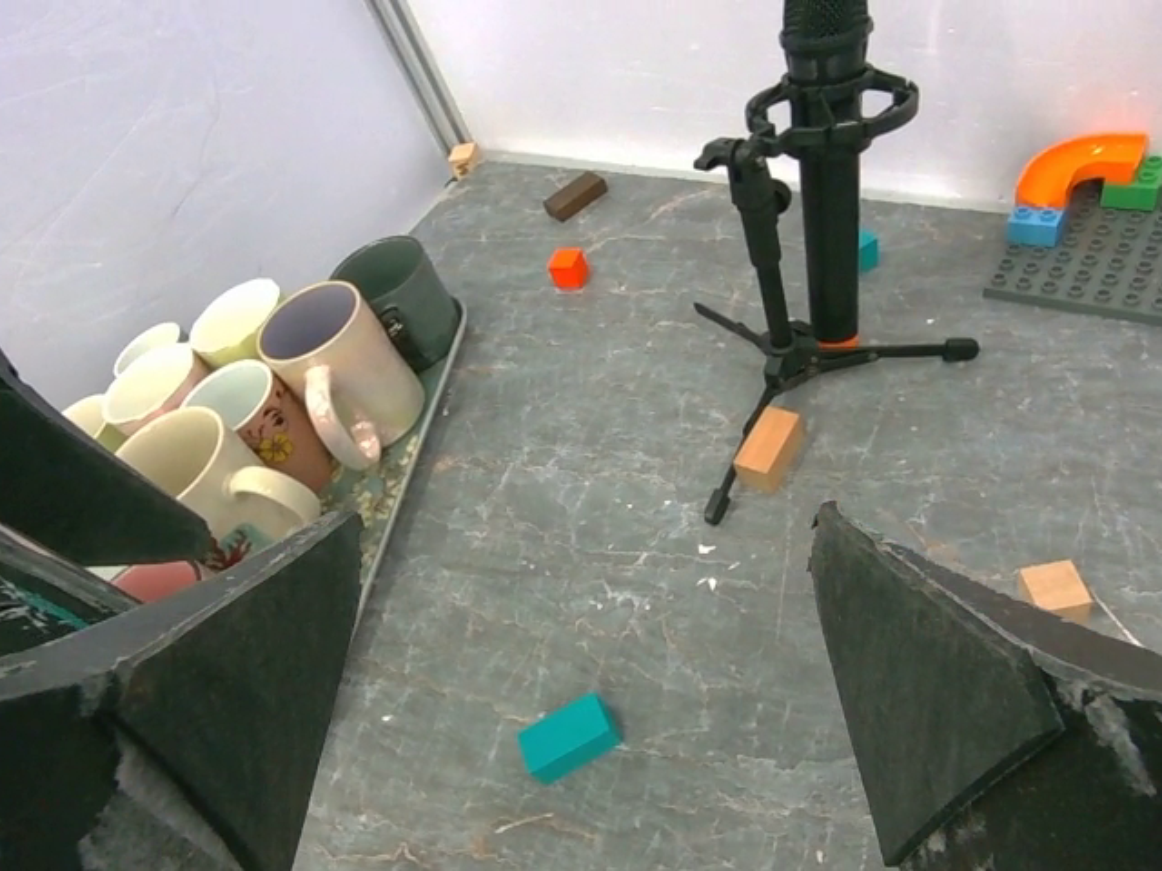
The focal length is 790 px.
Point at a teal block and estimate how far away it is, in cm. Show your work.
Pixel: (572, 735)
Endpoints: (525, 762), (611, 715)
Span in pixels = sqrt((611 - 525)^2 + (762 - 715)^2) = 98 px
Actual span ≈ 5.3 cm
Depth = focal length * actual span / span in pixels = 790 * 5.3 / 98 = 42.7 cm
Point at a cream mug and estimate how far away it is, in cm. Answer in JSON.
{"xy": [226, 327], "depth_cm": 62.1}
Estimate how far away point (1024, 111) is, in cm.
56.0
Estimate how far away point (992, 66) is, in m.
0.55
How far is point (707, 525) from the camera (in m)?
0.51
